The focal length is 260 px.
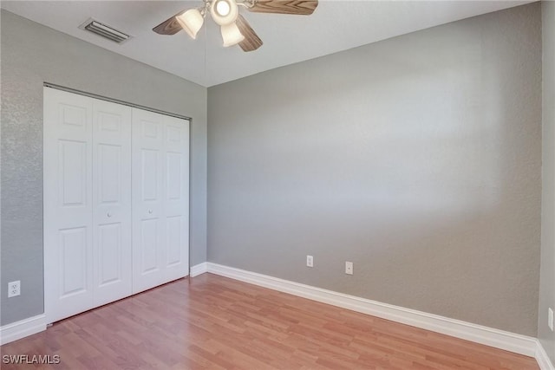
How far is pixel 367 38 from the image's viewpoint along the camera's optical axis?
2316 millimetres

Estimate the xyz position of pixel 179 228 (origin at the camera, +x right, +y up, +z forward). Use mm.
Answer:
(-1214, -540, 3270)

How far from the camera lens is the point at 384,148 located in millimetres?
2334

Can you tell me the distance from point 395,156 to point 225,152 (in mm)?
2018

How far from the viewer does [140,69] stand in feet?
9.11

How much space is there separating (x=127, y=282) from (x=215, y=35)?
2.56 metres

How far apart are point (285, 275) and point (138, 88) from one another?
8.36ft

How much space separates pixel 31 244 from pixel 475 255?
3443mm

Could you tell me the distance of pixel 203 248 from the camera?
3504 mm

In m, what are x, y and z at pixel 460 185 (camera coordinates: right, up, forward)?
(1.42, 0.00, 2.04)

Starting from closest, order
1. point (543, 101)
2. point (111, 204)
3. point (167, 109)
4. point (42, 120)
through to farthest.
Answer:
point (543, 101) < point (42, 120) < point (111, 204) < point (167, 109)

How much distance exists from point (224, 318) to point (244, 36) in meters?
2.23

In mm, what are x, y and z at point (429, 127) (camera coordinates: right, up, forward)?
(1245, 468, 2148)

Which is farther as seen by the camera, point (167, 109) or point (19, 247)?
point (167, 109)

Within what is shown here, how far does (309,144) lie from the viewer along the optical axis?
8.96 feet

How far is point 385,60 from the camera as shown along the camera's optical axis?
234cm

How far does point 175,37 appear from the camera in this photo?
233cm

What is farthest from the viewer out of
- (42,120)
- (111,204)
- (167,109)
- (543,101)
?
(167,109)

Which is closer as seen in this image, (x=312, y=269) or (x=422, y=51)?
(x=422, y=51)

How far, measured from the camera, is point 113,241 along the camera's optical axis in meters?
2.61

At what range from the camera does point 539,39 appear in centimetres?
181

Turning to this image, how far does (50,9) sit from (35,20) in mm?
247
